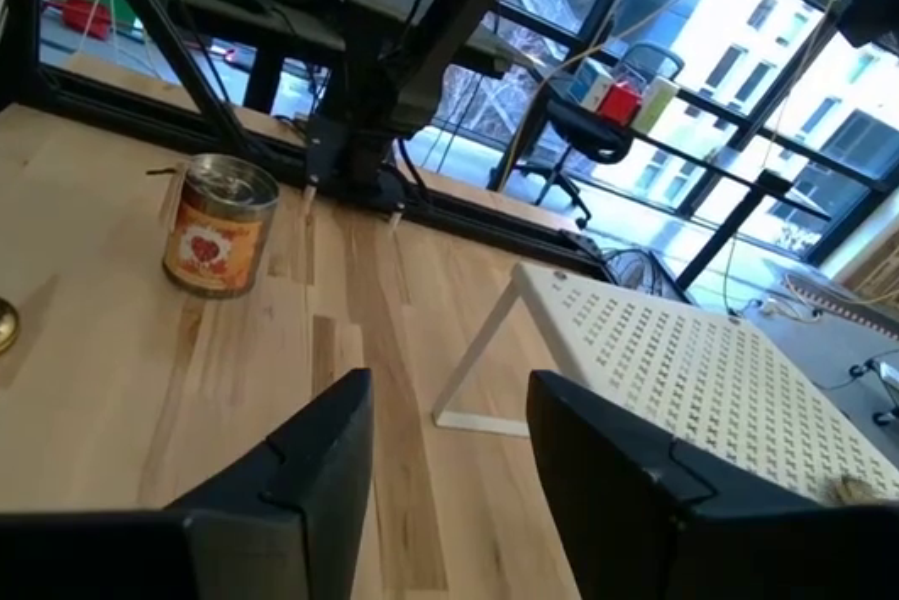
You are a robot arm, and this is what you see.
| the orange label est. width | 6.5 cm |
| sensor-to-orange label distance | 41.3 cm |
